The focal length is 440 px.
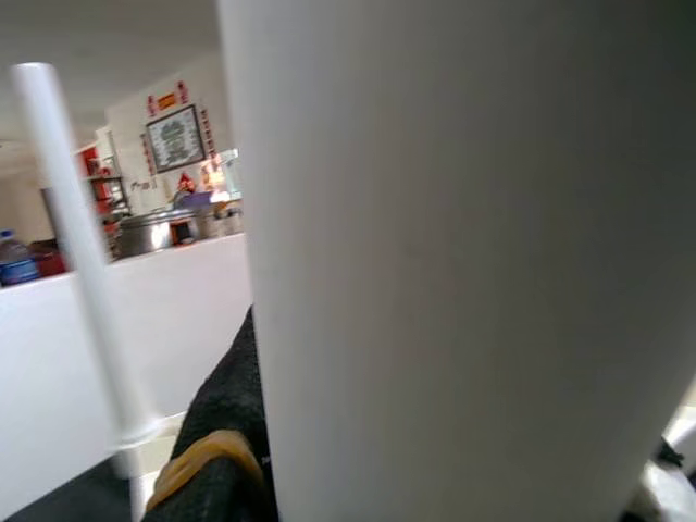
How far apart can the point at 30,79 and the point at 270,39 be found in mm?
487

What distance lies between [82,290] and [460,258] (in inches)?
18.31

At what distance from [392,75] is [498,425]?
0.141 feet

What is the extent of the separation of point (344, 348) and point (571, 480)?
0.037 m

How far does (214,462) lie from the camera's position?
0.063 metres

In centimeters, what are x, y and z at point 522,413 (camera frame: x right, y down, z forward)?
(2.2, 1.9, 5.4)

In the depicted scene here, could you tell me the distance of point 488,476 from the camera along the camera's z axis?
0.189ft

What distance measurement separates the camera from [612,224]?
0.045 m

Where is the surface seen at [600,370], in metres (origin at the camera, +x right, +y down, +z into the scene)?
(0.030, 0.014, 0.052)

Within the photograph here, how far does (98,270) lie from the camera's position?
17.15 inches

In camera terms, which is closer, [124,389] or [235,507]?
[235,507]

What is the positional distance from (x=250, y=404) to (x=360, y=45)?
0.055m

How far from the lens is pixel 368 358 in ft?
0.174

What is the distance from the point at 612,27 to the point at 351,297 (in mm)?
37

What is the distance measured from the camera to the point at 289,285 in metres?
0.054

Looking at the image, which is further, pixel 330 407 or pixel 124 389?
pixel 124 389

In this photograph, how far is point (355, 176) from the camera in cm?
4.7

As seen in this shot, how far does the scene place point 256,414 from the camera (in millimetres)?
70

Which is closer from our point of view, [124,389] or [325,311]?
[325,311]

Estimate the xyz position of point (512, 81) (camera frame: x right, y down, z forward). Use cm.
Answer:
(1.6, -1.7, 4.2)

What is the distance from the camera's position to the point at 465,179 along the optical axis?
4.5 cm
